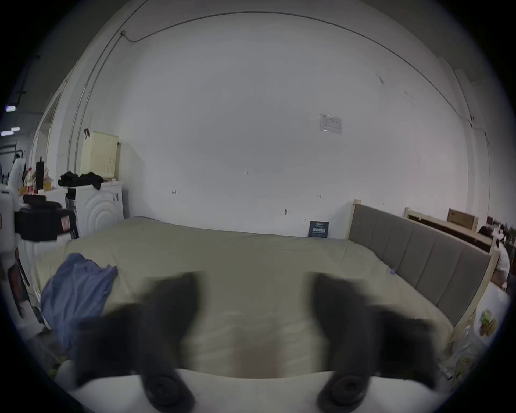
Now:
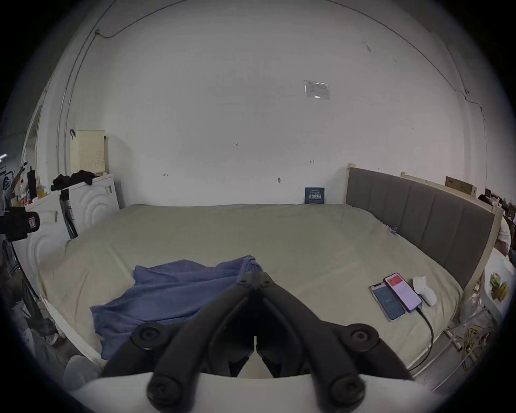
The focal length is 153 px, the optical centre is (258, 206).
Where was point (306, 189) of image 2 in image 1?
[311, 222]
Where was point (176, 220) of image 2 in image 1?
[180, 240]
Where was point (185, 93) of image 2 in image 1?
[202, 114]
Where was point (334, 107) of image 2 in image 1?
[345, 142]
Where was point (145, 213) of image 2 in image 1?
[149, 227]
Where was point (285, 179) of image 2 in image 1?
[291, 211]
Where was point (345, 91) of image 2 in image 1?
[357, 126]
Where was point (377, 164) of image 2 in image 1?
[382, 200]
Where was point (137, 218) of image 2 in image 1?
[141, 231]
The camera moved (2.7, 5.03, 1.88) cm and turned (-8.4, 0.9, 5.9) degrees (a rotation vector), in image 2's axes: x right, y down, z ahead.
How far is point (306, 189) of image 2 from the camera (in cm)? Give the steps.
In image 1: (311, 222)
Lens distortion: small
With the camera's turn undone = (311, 222) rotated by (8.4, -0.9, -5.9) degrees = (308, 194)
Disparity in y = 194 - 189 = 5 px, too small to triangulate
Estimated depth: about 122.6 cm
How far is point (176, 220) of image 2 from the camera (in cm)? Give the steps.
In image 1: (180, 240)
Lens distortion: too large to triangulate
Estimated depth: about 87.4 cm
